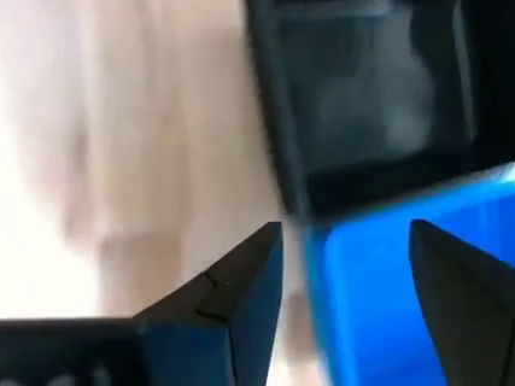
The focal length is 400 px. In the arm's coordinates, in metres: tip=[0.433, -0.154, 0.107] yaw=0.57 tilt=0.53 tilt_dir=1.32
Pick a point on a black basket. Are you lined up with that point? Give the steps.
Black basket: pixel (404, 85)
Spot straight below the gripper: (255, 206)
Gap right in the image ≈ 0.086 m
Gap up in the image ≈ 0.068 m
Image right, in the arm's axes = (cos(yaw), sin(yaw)) = (cos(0.57), sin(0.57)) = (0.842, 0.540)
Image up, in the arm's axes = (-sin(yaw), cos(yaw)) = (-0.540, 0.842)
Move = gap right × image right + gap up × image up = 0.086 × (0.842, 0.540) + 0.068 × (-0.540, 0.842) = (0.036, 0.104) m
Goal = tip + move = (0.433, -0.154) + (0.036, 0.104) = (0.469, -0.050) m
Length of the move = √(0.036² + 0.104²) = 0.110 m
Lined up (within 0.02 m)? 0.110 ≥ 0.02, so no
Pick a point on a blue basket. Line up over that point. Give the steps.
Blue basket: pixel (385, 278)
Spot straight below the gripper: (255, 206)
Gap right in the image ≈ 0.079 m
Gap up in the image ≈ -0.046 m
Image right, in the arm's axes = (cos(yaw), sin(yaw)) = (cos(0.57), sin(0.57)) = (0.842, 0.540)
Image up, in the arm's axes = (-sin(yaw), cos(yaw)) = (-0.540, 0.842)
Move = gap right × image right + gap up × image up = 0.079 × (0.842, 0.540) + (-0.046) × (-0.540, 0.842) = (0.091, 0.004) m
Goal = tip + move = (0.433, -0.154) + (0.091, 0.004) = (0.524, -0.150) m
Length of the move = √(0.091² + 0.004²) = 0.091 m
Lined up to begin with (within 0.02 m)? 0.091 ≥ 0.02, so no
